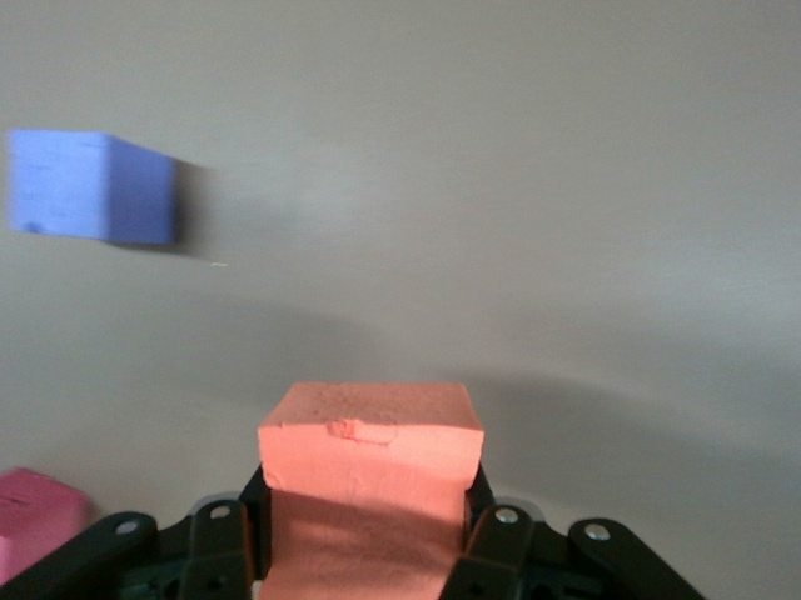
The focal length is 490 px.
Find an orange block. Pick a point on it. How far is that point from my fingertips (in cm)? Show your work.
Where the fingertips would meet: at (373, 488), depth ≈ 16.4 cm
Orange block: at (371, 463), depth ≈ 13.0 cm
Forward = object depth - fingertip depth = 13.0 - 16.4 = -3.4 cm
Right of the fingertips ≈ 0.1 cm
Down from the fingertips ≈ -2.0 cm
Straight-line distance = √(forward² + right² + down²) = √((-3.4)² + 0.1² + (-2.0)²) = 3.9 cm
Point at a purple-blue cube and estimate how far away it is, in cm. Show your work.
Position in the image: (81, 184)
Opposite edges: (88, 237), (93, 132)
Size in the image = √((93 - 88)² + (237 - 132)²) = 105 px
Physical size ≈ 5.8 cm
Depth = focal length · physical size / size in the image = 490 · 5.8 / 105 = 27.1 cm
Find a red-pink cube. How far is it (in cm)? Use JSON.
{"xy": [43, 513], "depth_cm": 33.1}
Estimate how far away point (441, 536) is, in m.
0.13
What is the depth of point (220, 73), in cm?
31.2
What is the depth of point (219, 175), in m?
0.32
